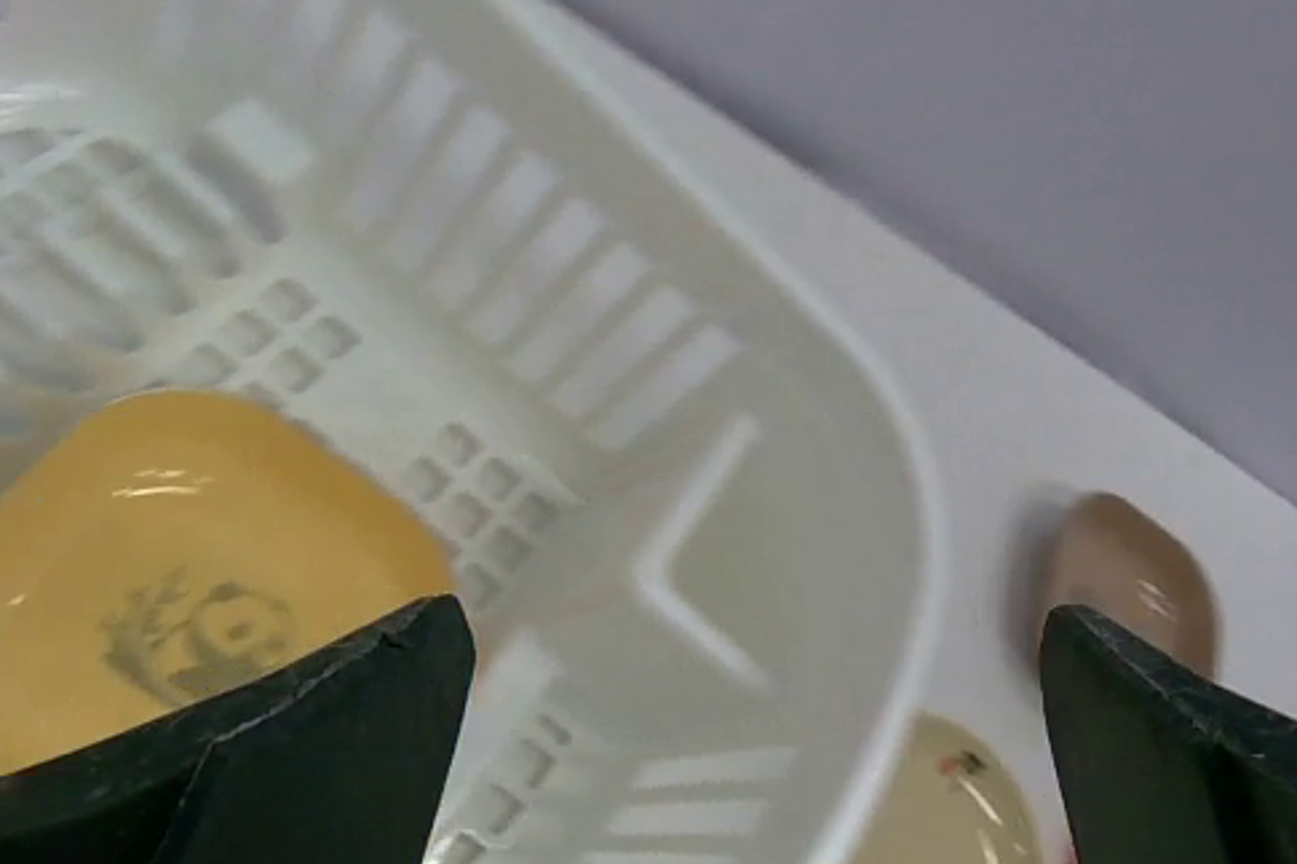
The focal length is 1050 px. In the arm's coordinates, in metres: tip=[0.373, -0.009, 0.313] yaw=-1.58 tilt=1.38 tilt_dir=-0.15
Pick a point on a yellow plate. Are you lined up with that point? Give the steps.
Yellow plate: at (167, 565)
Spot straight below the gripper: (292, 849)
Gap right in the picture ≈ -0.061 m
Gap up in the picture ≈ 0.090 m
Picture right, in the arm's axes = (cos(yaw), sin(yaw)) = (cos(-1.58), sin(-1.58)) = (-0.009, -1.000)
Picture up, in the arm's axes = (-sin(yaw), cos(yaw)) = (1.000, -0.009)
Move = gap right × picture right + gap up × picture up = -0.061 × (-0.009, -1.000) + 0.090 × (1.000, -0.009) = (0.091, 0.060) m
Target = tip + move = (0.373, -0.009) + (0.091, 0.060) = (0.464, 0.051) m
Length of the move = √(0.091² + 0.060²) = 0.109 m
Lined up (within 0.02 m)? 0.109 ≥ 0.02, so no
